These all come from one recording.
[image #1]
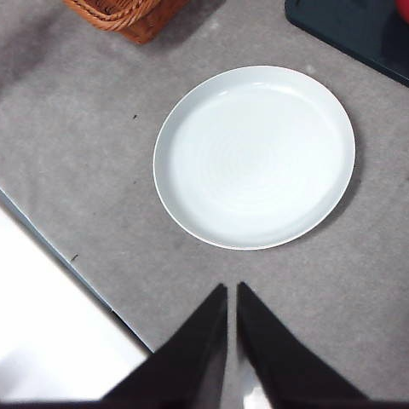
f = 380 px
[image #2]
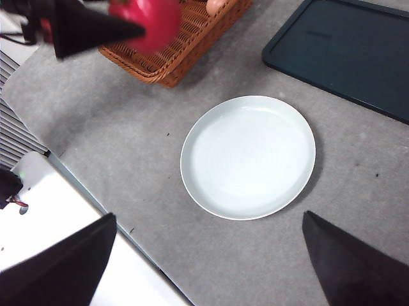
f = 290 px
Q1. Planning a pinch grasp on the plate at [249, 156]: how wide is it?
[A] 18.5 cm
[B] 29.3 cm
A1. [A] 18.5 cm

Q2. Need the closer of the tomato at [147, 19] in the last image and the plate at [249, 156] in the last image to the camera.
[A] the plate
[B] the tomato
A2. [B] the tomato

